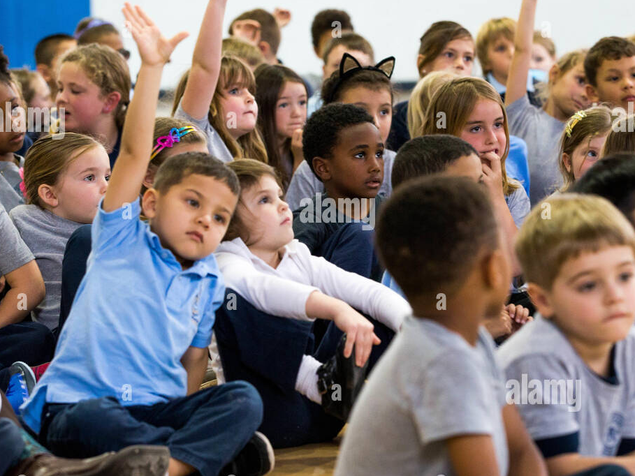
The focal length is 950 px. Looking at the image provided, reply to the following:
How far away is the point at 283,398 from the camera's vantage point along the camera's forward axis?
2150 mm

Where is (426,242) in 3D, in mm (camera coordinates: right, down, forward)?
(151, 6, 1308)

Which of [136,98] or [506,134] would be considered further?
[506,134]

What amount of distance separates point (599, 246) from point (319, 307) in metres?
0.75

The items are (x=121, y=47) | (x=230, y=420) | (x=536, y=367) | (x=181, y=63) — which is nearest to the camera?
(x=536, y=367)

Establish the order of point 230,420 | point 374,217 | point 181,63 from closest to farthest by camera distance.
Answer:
point 230,420 < point 374,217 < point 181,63

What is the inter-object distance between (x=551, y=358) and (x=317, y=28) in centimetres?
439

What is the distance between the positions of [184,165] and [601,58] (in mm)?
2246

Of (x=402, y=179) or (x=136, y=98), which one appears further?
(x=402, y=179)

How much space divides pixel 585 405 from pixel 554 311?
0.50 ft

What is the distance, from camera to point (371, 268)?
257cm

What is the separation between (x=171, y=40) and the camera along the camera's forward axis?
201cm

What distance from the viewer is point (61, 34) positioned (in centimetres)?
525

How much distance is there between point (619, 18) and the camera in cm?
727

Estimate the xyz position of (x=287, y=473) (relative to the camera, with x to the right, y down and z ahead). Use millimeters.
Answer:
(-63, 497, 1991)

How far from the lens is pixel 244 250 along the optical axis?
7.34ft

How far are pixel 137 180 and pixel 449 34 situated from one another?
98.6 inches

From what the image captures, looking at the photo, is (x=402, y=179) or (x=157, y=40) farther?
(x=402, y=179)

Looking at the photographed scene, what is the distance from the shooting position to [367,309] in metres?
2.21

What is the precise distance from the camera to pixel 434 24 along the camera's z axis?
4.19m

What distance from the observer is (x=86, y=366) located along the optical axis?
1.85 m

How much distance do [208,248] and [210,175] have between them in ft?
0.48

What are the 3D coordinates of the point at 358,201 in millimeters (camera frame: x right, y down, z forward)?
(116, -105, 2712)
